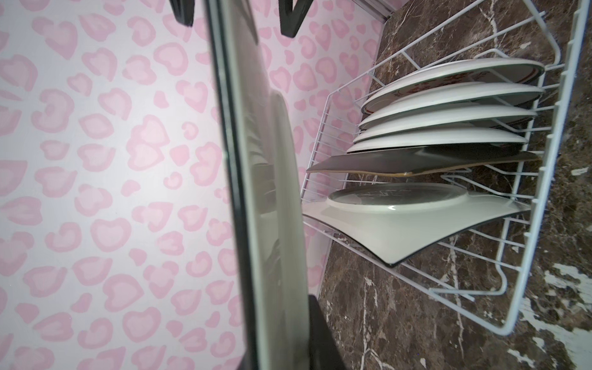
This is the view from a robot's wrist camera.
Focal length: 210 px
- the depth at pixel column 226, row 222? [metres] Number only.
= 0.528
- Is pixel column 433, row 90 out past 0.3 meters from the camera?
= No
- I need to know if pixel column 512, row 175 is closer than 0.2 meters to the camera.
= No
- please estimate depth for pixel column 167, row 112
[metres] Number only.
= 0.488
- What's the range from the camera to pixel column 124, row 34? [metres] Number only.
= 0.461
